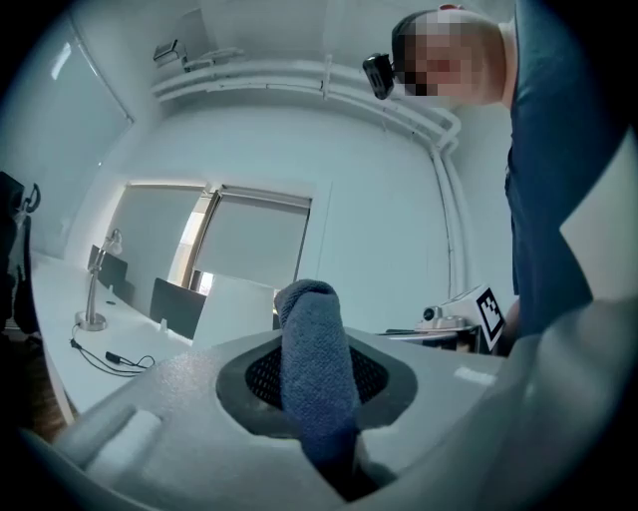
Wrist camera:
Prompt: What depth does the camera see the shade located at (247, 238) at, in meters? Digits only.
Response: 0.975

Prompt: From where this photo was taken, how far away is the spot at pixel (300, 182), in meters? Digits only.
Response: 0.927

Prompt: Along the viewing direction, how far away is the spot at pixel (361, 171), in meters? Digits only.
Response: 1.003

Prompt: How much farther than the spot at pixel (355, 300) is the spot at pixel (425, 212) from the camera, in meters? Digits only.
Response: 0.202

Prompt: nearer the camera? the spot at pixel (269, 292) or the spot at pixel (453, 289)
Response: spot at pixel (269, 292)

